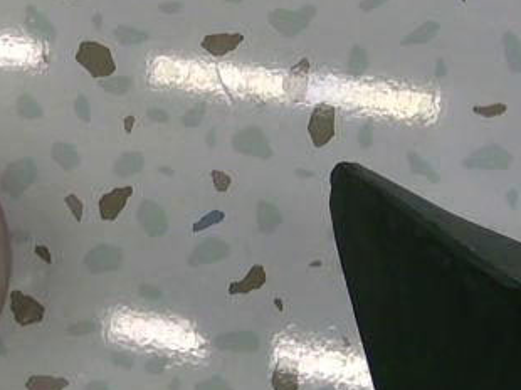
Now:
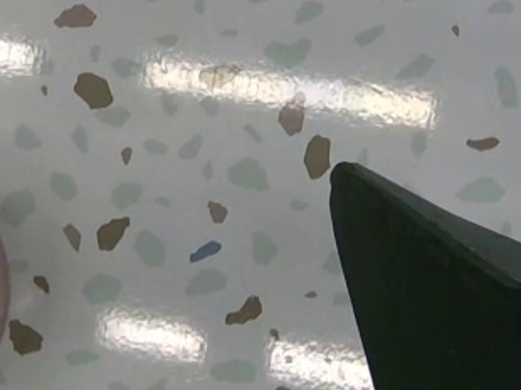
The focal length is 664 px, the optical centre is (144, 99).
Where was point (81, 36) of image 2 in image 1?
[83, 4]
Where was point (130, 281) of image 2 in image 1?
[132, 251]
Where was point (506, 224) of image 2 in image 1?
[514, 191]
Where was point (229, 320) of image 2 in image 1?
[232, 289]
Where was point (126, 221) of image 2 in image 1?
[129, 190]
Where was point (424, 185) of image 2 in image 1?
[430, 152]
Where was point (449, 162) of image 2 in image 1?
[455, 129]
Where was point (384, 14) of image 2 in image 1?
out of view
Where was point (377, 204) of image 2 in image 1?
on the gripper
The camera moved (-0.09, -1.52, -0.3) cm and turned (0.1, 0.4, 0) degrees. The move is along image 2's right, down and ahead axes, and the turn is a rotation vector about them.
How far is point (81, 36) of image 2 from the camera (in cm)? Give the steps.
Match in image 1: (83, 4)
Lens distortion: small
Without the rotation = (83, 4) rotated by (-0.1, -0.4, 0) degrees = (78, 5)
Shift in y = 5 - 36 = -31 px
Pixels from centre = 5 - 99 = -94 px
Depth = (focal length · move down - pixels from centre · move ahead) / shift = (664 · (-1.52) - (-94) · (-0.3)) / (-31) = (-1009.28 - 28.2) / (-31) = -1037.48 / (-31) = 33.5 cm
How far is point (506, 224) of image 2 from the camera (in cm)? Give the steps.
Match in image 1: (514, 191)
Lens distortion: small
Without the rotation = (514, 191) rotated by (-0.1, -0.4, 0) degrees = (508, 192)
Shift in y = 192 - 224 = -32 px
Pixels from centre = 192 - 99 = 93 px
Depth = (focal length · move down - pixels from centre · move ahead) / shift = (664 · (-1.52) - 93 · (-0.3)) / (-32) = (-1009.28 - (-27.9)) / (-32) = -981.38 / (-32) = 30.7 cm
